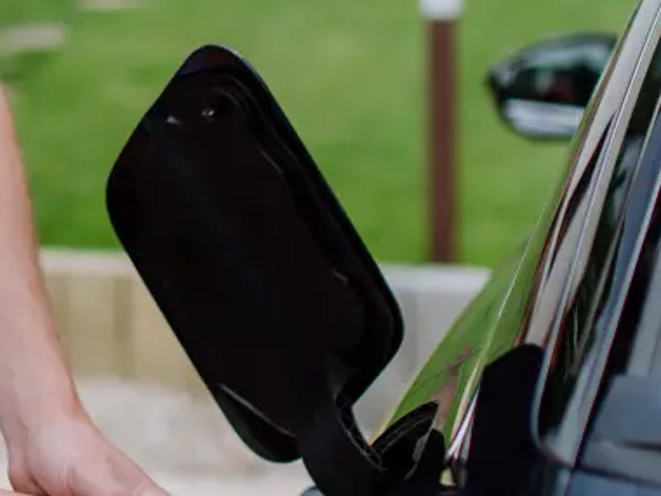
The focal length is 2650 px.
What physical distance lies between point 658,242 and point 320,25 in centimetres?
946

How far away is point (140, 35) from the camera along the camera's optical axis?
1084 cm

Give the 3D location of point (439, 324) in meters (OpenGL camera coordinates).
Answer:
(0.23, -0.17, -5.83)

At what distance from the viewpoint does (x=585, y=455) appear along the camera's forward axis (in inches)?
60.7

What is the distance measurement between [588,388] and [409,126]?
7745 millimetres

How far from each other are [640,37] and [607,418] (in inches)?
27.7

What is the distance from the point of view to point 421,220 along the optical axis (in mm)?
7924

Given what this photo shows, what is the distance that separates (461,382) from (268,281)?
41 centimetres

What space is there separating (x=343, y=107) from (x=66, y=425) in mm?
7706

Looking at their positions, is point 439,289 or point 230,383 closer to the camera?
point 230,383

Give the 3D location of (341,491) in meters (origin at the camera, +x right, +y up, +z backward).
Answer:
(0.01, -0.15, -1.61)

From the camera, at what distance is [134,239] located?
5.11ft

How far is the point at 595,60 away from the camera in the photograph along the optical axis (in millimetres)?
3212

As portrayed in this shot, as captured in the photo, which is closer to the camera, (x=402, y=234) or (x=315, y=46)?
(x=402, y=234)

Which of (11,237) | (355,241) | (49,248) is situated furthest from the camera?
(49,248)

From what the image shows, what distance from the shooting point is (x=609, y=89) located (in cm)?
216

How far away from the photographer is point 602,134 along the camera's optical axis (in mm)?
1982

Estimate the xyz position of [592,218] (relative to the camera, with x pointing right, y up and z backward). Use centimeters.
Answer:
(17, 2, -180)

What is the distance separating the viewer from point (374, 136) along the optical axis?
9144mm

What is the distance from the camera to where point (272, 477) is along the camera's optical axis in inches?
226

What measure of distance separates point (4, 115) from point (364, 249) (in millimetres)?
621

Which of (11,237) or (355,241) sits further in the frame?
(11,237)

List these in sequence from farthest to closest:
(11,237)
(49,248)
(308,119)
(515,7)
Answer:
(515,7) → (308,119) → (49,248) → (11,237)
